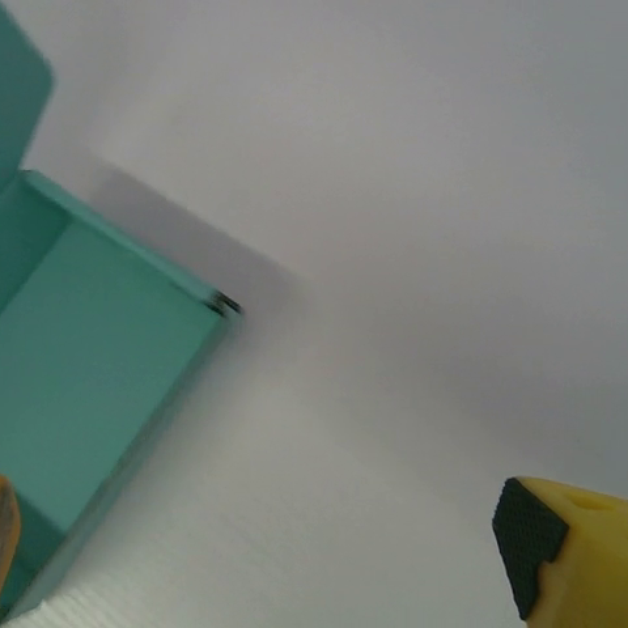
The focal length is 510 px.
[INFO] the teal box at x=12, y=339 left-right relation to gripper: left
[INFO] forward reach from the gripper tips to the teal box at x=12, y=339: 14.3 cm
